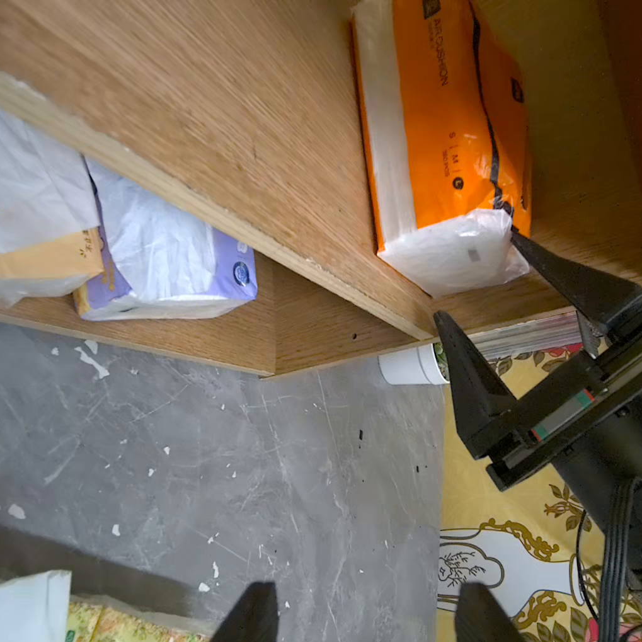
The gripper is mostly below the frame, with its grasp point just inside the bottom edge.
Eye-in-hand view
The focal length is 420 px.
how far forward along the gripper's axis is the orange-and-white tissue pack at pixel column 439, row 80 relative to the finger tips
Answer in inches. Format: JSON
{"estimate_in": 8.1}
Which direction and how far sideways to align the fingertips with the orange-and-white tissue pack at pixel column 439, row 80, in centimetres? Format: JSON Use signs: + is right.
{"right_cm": 4.3}
